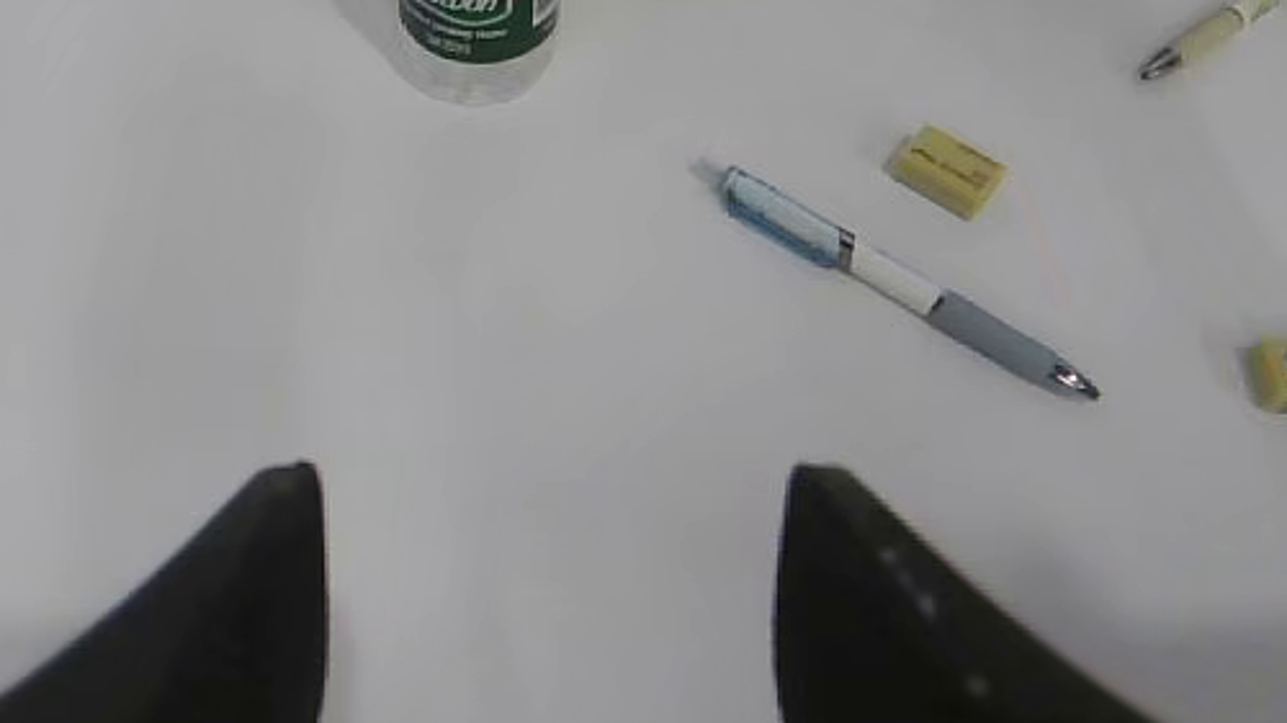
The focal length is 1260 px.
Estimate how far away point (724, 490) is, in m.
0.380
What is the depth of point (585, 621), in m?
0.354
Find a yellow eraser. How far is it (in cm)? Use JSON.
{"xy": [958, 176], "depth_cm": 44.4}
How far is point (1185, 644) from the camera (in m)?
0.355
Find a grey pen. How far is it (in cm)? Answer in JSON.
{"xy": [752, 199], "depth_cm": 44.0}
